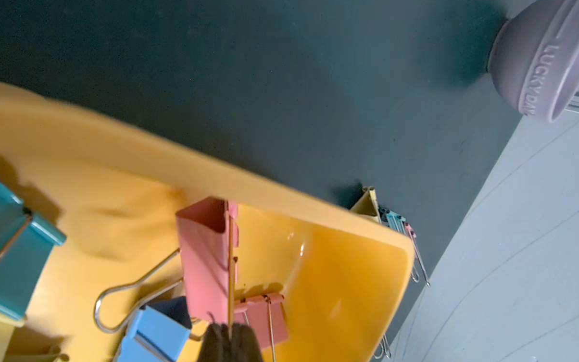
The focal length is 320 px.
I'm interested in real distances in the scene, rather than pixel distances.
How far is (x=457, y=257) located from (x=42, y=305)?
0.62m

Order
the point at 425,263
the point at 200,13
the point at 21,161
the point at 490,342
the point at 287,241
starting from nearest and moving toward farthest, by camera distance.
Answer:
1. the point at 21,161
2. the point at 200,13
3. the point at 287,241
4. the point at 425,263
5. the point at 490,342

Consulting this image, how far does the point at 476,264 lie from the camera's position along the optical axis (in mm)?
596

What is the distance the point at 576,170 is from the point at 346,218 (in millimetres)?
615

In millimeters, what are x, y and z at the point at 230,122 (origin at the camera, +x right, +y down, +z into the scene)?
(-26, -24, 138)

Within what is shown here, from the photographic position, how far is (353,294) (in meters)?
0.20

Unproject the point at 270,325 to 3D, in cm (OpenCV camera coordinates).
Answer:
(-1.3, 8.4, 20.8)

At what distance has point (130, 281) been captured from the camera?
13.0 centimetres

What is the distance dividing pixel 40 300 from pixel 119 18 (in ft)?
0.31

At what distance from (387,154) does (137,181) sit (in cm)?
20.4

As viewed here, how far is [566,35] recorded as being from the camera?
0.29 meters

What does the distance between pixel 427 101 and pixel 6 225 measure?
0.939 feet

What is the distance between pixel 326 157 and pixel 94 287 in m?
0.14

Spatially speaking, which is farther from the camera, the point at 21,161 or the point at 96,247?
the point at 96,247

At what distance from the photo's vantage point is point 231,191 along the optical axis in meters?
0.07

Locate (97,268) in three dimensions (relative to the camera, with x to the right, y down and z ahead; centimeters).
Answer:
(-7.4, 3.2, 11.6)

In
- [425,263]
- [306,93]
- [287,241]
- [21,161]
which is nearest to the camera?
[21,161]

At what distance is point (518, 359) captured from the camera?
55.3cm

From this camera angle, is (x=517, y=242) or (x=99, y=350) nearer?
(x=99, y=350)

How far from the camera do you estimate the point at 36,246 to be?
8.7 centimetres

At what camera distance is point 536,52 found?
30.0cm

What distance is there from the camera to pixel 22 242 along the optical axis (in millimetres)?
83

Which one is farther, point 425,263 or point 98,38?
point 425,263
